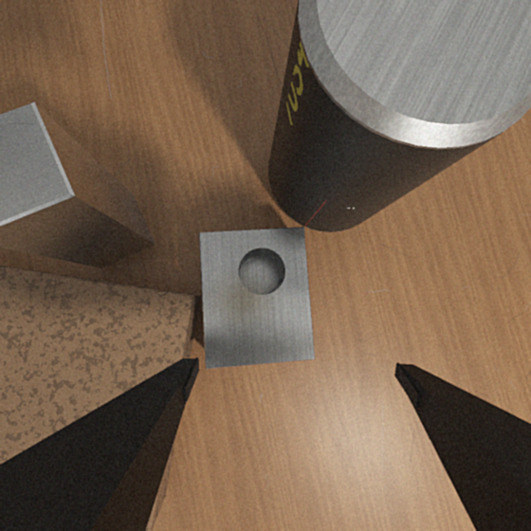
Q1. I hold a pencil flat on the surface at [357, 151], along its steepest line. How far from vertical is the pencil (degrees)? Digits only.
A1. 0

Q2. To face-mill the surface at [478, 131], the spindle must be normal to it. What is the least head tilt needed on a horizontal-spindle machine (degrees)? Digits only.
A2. 45

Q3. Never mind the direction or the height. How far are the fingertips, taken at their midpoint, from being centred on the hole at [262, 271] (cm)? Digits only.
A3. 3.8

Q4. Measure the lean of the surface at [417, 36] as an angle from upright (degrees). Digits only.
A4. 90

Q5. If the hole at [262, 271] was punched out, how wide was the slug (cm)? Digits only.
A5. 2.4

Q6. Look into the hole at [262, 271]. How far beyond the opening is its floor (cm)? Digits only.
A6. 2.8

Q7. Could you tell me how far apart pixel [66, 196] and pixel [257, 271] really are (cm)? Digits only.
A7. 10.5

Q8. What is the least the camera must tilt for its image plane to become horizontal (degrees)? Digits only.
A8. 8

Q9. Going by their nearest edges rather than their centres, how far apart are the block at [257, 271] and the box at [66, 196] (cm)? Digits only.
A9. 3.0

